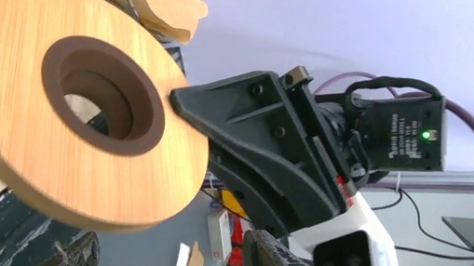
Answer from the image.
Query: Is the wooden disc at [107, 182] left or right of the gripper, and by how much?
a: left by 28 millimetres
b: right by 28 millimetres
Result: a: left by 28 millimetres
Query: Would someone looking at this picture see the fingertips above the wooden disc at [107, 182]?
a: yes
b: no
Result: b: no
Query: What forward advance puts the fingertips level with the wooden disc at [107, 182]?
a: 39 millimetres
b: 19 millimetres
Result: b: 19 millimetres
